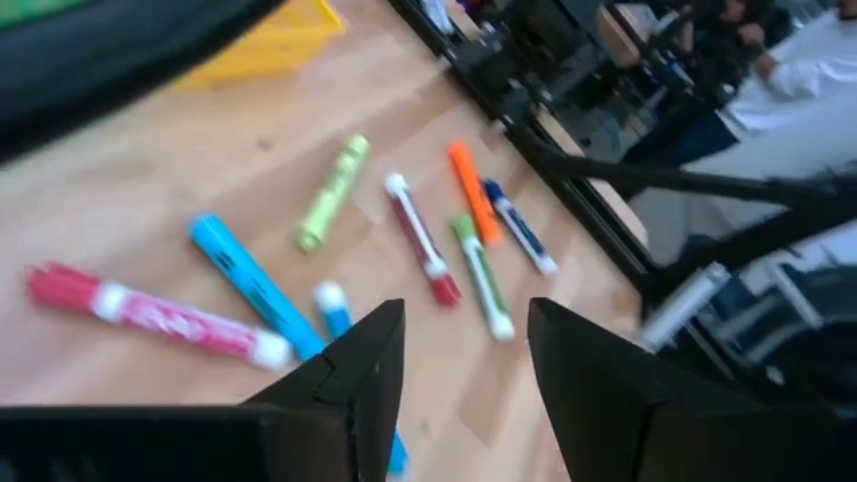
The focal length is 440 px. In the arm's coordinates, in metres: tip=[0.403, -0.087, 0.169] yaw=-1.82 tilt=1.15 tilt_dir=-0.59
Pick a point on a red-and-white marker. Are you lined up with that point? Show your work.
Red-and-white marker: pixel (154, 315)
Spot straight below the gripper: (243, 460)
Gap right in the image ~ -0.065 m
Gap up in the image ~ 0.053 m
Image right, in the arm's axes = (cos(yaw), sin(yaw)) = (cos(-1.82), sin(-1.82)) = (-0.247, -0.969)
Image up, in the arm's axes = (-sin(yaw), cos(yaw)) = (0.969, -0.247)
Move = gap right * image right + gap up * image up = -0.065 * (-0.247, -0.969) + 0.053 * (0.969, -0.247) = (0.067, 0.050) m
Goal = tip + move = (0.403, -0.087) + (0.067, 0.050) = (0.470, -0.037) m
Length of the move = sqrt(0.067**2 + 0.050**2) = 0.084 m
Lined up (within 0.02 m)? 0.084 >= 0.02, so no
